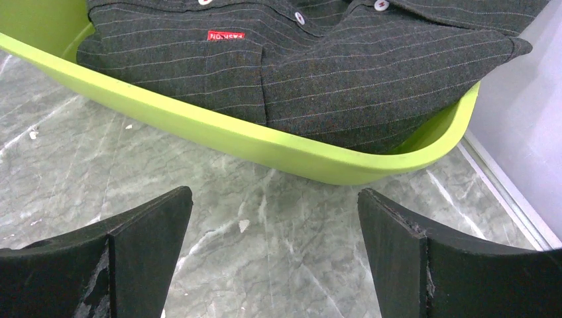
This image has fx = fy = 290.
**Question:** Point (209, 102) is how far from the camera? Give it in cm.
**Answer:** 19.0 cm

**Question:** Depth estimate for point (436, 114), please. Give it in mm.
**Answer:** 184 mm

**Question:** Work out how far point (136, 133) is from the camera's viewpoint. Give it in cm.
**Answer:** 24.3 cm

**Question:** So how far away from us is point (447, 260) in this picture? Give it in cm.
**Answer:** 6.8 cm

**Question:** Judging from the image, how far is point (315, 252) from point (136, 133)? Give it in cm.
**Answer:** 17.7 cm

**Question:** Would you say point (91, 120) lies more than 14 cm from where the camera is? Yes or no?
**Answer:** yes

